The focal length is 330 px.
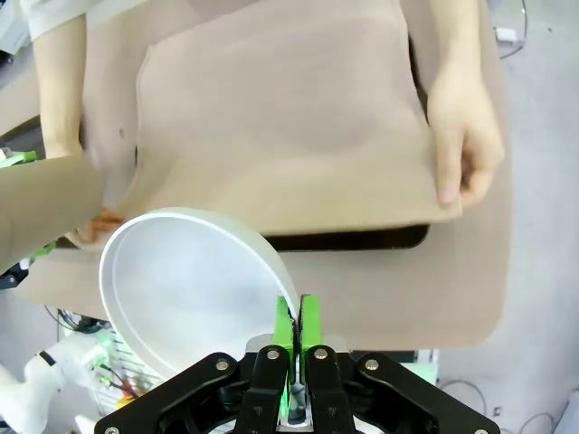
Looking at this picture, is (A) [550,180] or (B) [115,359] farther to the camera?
(A) [550,180]

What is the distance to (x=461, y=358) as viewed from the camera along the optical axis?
1.297 metres

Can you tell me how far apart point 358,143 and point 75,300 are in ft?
2.171

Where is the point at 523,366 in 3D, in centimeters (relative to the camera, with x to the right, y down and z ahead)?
(115.1, 71.1, 122.2)

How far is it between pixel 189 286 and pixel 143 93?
40.2cm

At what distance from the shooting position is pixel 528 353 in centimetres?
120.5

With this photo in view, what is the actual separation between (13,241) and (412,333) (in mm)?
472

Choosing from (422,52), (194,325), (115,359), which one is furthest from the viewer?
(115,359)

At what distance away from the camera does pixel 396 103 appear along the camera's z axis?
0.376m

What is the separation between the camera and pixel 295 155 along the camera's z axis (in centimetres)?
41.3

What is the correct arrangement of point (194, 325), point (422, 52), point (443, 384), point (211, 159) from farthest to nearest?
point (443, 384)
point (211, 159)
point (422, 52)
point (194, 325)

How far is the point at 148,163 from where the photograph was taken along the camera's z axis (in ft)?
1.542

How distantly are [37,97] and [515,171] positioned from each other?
1592mm

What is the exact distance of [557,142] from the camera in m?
1.026

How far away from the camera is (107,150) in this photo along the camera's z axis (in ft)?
1.672

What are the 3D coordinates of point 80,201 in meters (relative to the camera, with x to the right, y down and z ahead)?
(-0.163, -0.017, 0.217)

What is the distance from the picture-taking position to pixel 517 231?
1.145 meters

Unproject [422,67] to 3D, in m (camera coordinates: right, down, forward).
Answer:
(0.168, -0.200, 0.366)

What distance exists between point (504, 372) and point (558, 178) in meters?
0.947

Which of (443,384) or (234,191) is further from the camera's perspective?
(443,384)

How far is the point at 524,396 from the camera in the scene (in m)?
1.243

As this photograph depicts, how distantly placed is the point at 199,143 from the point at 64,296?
51.2cm

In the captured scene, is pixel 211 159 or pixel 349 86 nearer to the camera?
pixel 349 86
